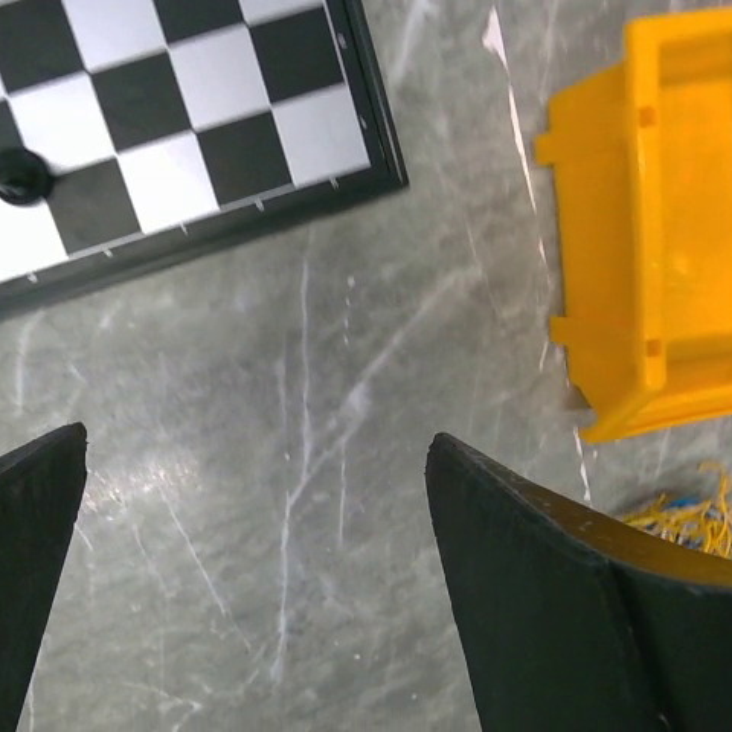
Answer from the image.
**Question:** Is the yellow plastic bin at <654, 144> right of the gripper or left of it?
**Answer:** right

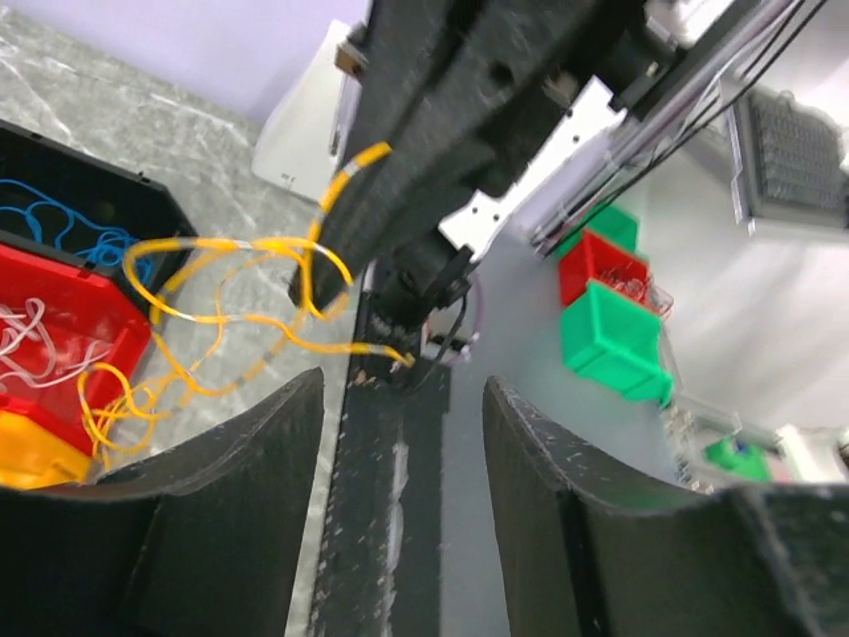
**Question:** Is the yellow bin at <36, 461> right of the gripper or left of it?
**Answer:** left

